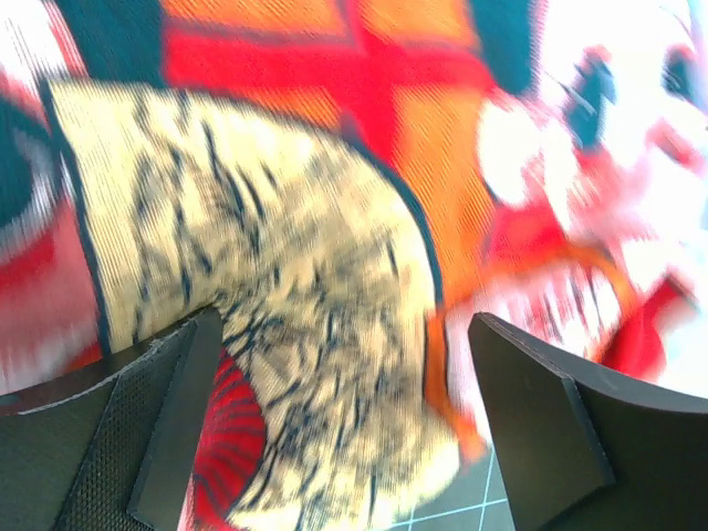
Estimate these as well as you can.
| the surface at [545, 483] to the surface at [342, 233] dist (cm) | 8.1 |
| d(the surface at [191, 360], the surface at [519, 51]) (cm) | 15.1 |
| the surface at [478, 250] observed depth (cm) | 16.2 |
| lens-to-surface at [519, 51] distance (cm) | 15.5 |
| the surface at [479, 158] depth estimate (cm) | 15.3 |
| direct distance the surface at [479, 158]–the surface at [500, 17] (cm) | 4.8 |
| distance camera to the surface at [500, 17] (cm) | 14.8 |
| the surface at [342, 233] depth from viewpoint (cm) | 12.9 |
